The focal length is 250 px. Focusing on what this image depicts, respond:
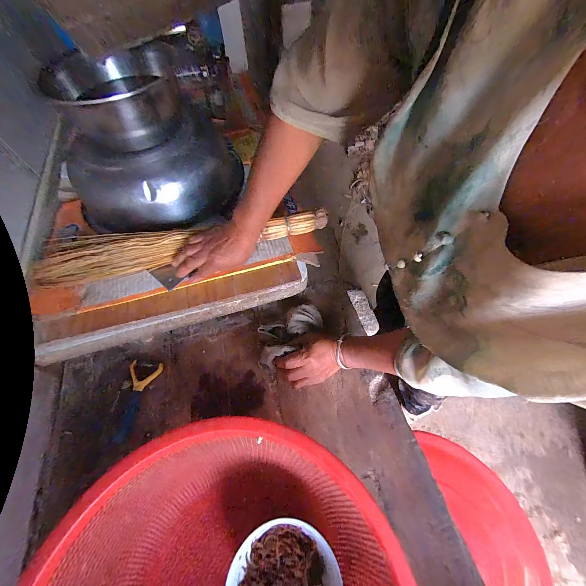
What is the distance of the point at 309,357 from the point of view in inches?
17.45

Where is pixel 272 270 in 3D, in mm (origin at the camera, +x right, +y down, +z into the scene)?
(-40, -45, 503)

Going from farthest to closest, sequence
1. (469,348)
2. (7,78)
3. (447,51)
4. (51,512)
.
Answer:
(7,78) → (51,512) → (469,348) → (447,51)

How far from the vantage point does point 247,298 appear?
49.8 cm

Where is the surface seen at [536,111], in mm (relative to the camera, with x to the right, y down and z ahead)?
(137, -103, 142)

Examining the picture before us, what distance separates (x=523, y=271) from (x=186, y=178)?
54.6cm

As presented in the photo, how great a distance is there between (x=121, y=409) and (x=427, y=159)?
601mm

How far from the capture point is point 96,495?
29.6 cm

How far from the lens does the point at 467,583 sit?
35.3 centimetres

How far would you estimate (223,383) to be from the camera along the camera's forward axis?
484 millimetres

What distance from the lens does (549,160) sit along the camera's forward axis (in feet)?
0.496

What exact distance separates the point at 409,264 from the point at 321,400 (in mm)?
316

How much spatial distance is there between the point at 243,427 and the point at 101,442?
29.7 cm

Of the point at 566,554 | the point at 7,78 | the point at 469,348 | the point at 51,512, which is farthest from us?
the point at 566,554

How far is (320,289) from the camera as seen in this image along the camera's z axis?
0.577 meters

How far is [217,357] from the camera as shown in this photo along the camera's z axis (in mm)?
513

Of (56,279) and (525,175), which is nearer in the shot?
(525,175)

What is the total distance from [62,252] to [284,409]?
495mm

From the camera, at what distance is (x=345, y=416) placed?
462 mm

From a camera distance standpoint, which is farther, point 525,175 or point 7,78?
point 7,78

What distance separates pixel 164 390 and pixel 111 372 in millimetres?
118

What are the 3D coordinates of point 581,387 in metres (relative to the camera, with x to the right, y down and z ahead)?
(0.183, 0.060, 0.159)

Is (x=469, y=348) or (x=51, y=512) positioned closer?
(x=469, y=348)
